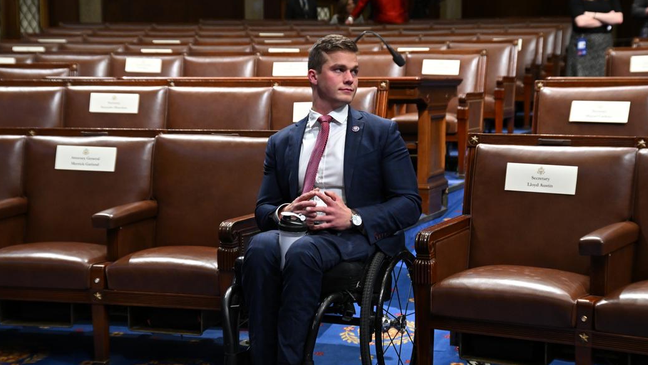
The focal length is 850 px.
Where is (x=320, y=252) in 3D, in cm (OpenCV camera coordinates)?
(-1, 19, 232)

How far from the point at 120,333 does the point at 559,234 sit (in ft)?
5.50

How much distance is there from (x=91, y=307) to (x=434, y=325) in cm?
117

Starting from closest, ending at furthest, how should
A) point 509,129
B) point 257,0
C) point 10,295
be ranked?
1. point 10,295
2. point 509,129
3. point 257,0

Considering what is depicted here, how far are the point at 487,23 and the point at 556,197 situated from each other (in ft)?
25.3

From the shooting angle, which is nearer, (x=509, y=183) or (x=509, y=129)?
(x=509, y=183)

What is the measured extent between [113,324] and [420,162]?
6.87ft

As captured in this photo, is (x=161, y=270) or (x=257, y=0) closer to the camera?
(x=161, y=270)

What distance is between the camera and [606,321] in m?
2.24

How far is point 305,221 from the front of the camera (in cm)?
241

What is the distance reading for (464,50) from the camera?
5.58m

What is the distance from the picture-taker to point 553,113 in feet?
11.5

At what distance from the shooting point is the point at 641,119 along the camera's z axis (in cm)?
337

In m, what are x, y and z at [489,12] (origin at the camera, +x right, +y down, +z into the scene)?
(2.91, -2.99, 15.00)

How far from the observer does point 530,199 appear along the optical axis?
271cm

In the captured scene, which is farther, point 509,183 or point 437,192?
point 437,192

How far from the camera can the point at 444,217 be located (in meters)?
4.53

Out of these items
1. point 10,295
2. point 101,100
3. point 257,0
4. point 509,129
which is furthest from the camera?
point 257,0

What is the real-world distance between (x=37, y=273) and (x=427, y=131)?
2342 millimetres

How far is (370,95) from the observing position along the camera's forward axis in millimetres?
3736

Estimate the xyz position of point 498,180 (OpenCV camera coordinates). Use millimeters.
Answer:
(566, -5, 2753)

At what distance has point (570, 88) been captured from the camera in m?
3.52

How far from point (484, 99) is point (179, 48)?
232 centimetres
